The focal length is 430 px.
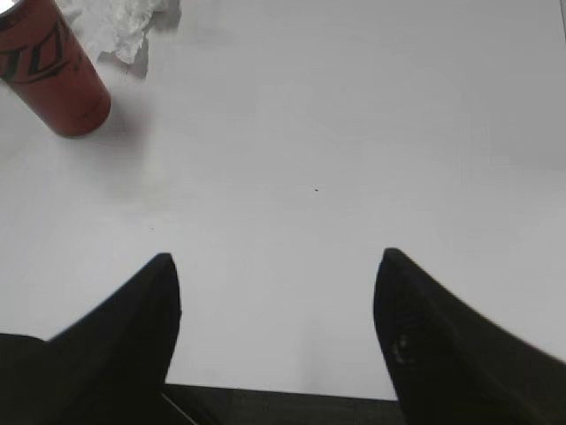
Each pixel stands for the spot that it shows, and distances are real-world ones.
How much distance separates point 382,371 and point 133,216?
0.721ft

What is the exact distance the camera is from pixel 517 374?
66 millimetres

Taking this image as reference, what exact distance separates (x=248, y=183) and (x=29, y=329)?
7.42 inches

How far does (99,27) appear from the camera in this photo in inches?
14.85

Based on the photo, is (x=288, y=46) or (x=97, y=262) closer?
(x=97, y=262)

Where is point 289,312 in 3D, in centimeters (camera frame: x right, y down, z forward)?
(0.4, 8.7, 32.5)

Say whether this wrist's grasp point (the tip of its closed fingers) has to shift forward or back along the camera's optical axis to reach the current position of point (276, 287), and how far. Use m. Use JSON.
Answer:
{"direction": "forward", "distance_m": 0.209}

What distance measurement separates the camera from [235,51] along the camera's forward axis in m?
0.392

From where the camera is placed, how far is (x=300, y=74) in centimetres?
39.1

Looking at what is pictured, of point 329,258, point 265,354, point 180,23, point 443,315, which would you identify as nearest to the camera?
point 443,315

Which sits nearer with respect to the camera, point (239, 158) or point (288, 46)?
point (239, 158)

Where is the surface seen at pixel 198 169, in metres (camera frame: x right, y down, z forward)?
(-0.071, -0.022, 0.355)

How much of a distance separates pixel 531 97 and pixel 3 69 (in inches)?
16.49

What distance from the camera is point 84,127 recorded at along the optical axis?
0.345 metres

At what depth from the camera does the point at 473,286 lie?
34.2 centimetres

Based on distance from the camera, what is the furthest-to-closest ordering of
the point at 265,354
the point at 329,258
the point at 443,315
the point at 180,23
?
1. the point at 180,23
2. the point at 329,258
3. the point at 265,354
4. the point at 443,315

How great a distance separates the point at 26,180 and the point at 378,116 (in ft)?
0.961

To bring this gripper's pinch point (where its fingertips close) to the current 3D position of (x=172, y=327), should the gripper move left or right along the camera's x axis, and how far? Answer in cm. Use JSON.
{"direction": "left", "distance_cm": 2.8}

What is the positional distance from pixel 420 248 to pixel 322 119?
0.136m

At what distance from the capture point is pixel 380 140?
0.377 metres

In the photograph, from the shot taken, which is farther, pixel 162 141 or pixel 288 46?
pixel 288 46

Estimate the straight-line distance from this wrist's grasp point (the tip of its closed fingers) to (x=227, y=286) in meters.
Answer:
0.215

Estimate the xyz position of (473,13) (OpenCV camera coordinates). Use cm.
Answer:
(18.4, -17.8, 42.6)

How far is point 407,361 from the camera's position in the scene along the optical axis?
0.099 m

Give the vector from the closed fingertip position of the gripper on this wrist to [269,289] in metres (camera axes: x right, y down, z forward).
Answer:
(-0.011, 0.046, 0.208)

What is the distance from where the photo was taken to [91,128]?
1.153 ft

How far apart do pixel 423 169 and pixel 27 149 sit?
0.324 metres
